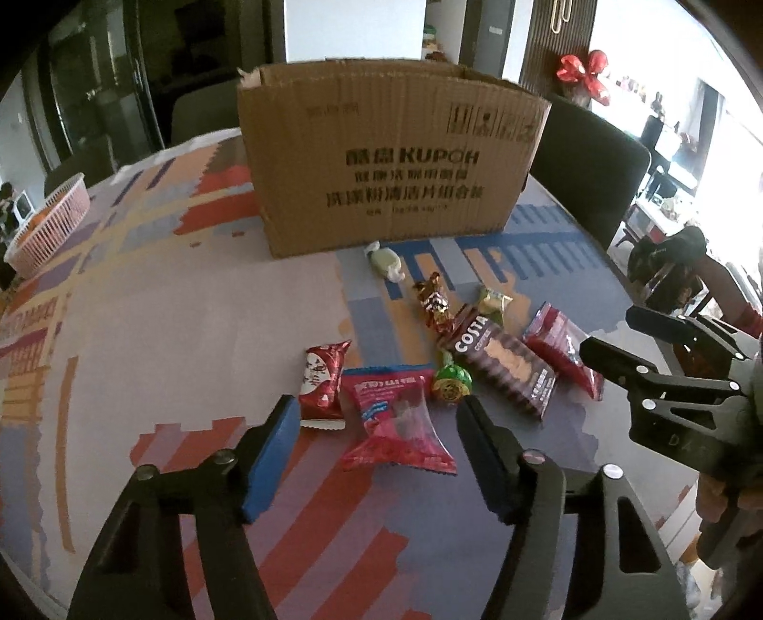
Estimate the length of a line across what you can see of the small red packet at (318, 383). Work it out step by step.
Real size ≈ 2.3 cm
Edge pixels: (301, 382), (340, 385)
Size in the image = √((340 - 301)² + (385 - 382)²) = 39 px
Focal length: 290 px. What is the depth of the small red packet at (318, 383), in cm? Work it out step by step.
Depth = focal length × real size / size in the image = 290 × 2.3 / 39 = 17.1 cm
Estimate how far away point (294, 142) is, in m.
0.157
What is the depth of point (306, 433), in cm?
16.5
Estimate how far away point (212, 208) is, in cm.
29.4
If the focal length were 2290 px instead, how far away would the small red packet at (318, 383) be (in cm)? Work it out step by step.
Depth = focal length × real size / size in the image = 2290 × 2.3 / 39 = 135.1 cm
